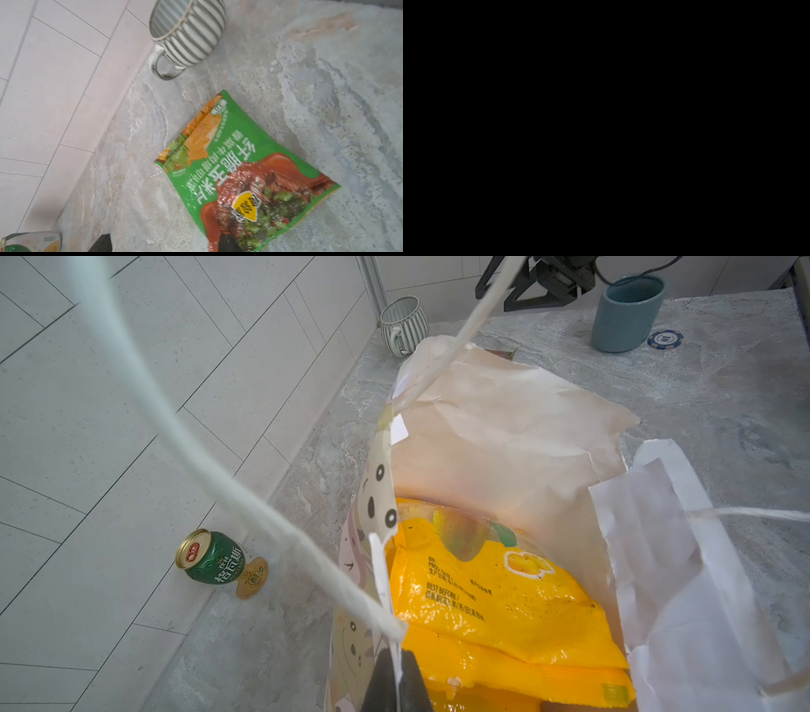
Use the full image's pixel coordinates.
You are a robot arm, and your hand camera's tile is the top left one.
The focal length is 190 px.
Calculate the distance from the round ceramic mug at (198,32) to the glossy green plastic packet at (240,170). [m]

Approx. 0.164 meters

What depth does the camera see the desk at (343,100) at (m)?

Approx. 0.200 meters

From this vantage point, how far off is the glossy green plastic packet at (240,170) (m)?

Approx. 0.191 meters

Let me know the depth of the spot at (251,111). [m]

Approx. 0.240 meters

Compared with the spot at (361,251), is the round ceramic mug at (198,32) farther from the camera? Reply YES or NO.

YES

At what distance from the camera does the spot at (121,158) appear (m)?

Approx. 0.354 meters

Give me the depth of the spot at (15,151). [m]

Approx. 0.329 meters

